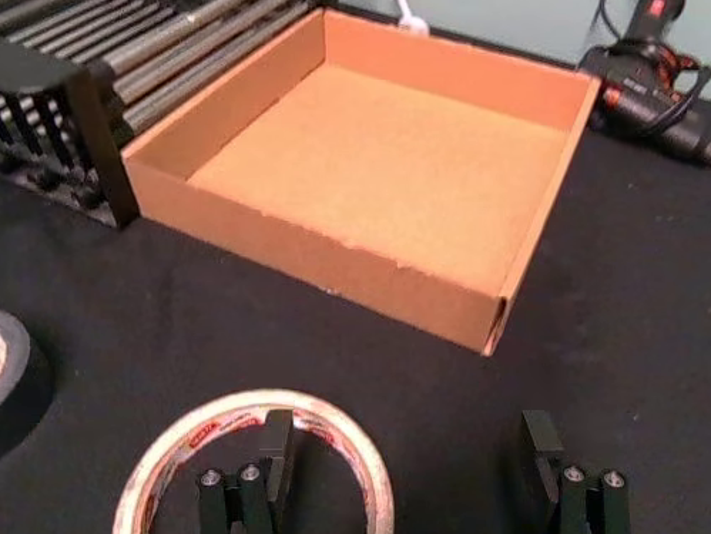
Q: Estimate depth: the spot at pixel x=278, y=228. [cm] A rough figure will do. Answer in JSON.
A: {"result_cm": 25}
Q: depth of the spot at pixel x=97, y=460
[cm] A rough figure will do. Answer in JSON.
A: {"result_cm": 21}
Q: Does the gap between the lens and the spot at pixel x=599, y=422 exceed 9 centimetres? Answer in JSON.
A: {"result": true}
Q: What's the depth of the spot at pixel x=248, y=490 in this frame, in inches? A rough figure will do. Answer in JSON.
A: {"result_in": 6}
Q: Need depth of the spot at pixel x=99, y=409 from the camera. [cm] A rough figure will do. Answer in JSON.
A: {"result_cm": 23}
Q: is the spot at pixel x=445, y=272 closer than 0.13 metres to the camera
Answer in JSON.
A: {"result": false}
